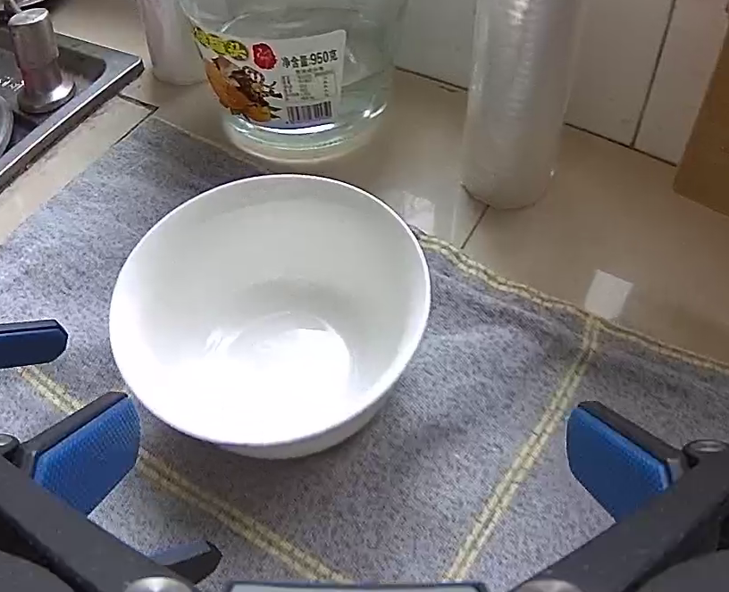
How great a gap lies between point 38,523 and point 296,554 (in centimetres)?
16.5

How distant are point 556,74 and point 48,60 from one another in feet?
1.019

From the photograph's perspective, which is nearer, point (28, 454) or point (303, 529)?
point (28, 454)

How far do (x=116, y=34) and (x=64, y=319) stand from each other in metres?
0.253

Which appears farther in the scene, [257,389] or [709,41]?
[709,41]

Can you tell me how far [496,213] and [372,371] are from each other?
119 millimetres

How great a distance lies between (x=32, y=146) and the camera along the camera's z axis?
0.344 metres

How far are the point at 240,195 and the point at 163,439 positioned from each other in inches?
3.92

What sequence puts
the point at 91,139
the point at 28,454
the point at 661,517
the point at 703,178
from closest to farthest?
the point at 661,517 < the point at 28,454 < the point at 703,178 < the point at 91,139

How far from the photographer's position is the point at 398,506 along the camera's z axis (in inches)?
9.11

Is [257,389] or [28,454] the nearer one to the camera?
[28,454]

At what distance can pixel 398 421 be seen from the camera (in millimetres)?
244

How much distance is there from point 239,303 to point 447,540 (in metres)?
0.122

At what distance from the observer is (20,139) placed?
0.347 meters

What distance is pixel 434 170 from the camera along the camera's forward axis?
338mm

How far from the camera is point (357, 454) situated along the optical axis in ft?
0.772

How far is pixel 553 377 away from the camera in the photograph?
0.261 m

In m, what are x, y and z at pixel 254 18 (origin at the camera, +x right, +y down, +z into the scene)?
(-0.049, -0.122, 0.274)

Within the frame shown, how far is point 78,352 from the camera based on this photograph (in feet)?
0.866

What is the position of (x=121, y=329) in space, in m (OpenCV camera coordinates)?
(-0.082, 0.012, 0.216)

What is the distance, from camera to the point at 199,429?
0.191 meters

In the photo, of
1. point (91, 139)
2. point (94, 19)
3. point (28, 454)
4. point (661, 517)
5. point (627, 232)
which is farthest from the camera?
point (94, 19)

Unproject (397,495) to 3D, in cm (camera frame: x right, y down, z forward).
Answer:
(1.2, 7.2, 23.4)
